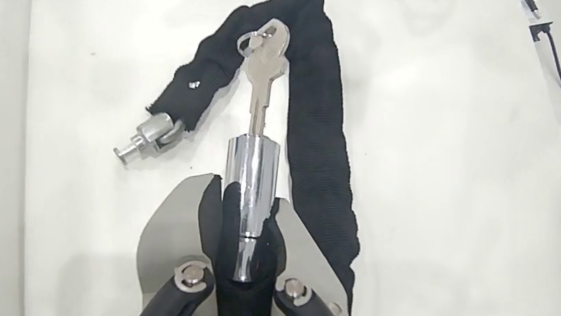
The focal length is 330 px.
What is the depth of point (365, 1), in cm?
23.7
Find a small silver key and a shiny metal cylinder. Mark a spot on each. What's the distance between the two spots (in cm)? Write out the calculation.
Small silver key: at (271, 67), depth: about 13.2 cm
Shiny metal cylinder: at (252, 155), depth: about 11.9 cm
Offset in the image plane: about 3.9 cm
Depth offset = 13.2 - 11.9 = 1.3 cm
Straight-line distance = sqrt(offset in the image plane^2 + depth offset^2) = sqrt(3.9^2 + 1.3^2) = 4.1 cm
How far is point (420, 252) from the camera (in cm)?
19.3
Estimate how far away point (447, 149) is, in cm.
21.5
